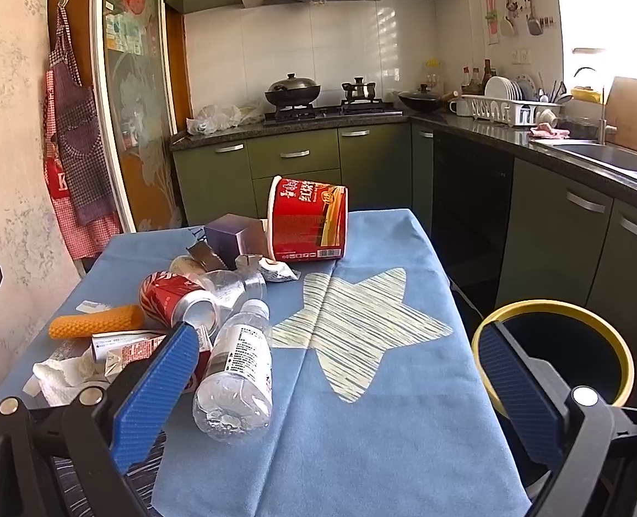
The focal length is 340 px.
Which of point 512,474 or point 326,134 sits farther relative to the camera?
point 326,134

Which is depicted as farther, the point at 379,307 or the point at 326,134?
the point at 326,134

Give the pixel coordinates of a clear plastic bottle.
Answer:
(236,366)

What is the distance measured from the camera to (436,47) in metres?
1.882

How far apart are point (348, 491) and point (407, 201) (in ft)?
5.788

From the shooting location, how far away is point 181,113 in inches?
69.11

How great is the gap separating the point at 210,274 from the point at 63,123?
1104mm

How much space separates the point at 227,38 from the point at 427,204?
159.3cm

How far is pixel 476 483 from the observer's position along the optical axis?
0.189 meters

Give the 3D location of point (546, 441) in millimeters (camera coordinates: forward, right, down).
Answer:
(61, 55, 47)

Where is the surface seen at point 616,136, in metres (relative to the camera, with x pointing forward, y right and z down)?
(0.783, 1.039, -0.405)

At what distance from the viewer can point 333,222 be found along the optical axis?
1.522ft

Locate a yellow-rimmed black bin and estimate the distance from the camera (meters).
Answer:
[556,350], 0.402 meters

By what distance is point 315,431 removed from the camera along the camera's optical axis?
25.8 cm

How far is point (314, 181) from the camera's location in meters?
1.730

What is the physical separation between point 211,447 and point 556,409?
267 millimetres

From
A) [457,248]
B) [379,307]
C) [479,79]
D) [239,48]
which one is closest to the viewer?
[379,307]

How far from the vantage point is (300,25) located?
1.767 metres

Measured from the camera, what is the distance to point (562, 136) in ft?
2.943
